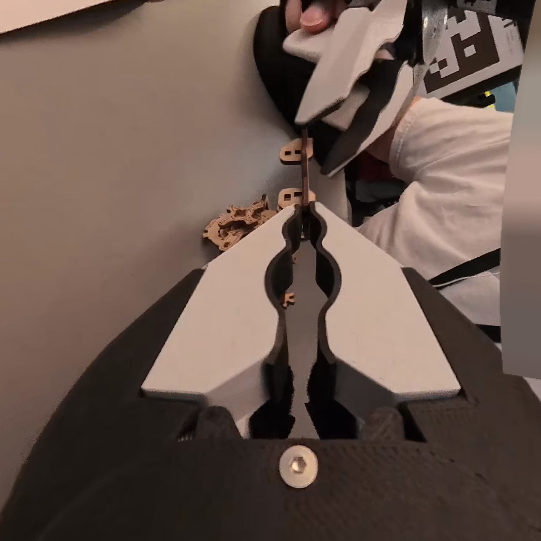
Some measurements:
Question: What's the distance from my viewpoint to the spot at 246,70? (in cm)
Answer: Roughly 28.1 centimetres.

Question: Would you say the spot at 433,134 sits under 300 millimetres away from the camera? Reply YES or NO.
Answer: NO.

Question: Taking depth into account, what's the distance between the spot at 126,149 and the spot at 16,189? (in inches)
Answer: Roughly 2.2 inches.

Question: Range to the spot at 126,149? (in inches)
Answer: Roughly 6.9 inches.

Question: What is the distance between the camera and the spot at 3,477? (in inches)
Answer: Roughly 5.0 inches.

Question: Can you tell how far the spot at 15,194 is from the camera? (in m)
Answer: Roughly 0.137 metres.

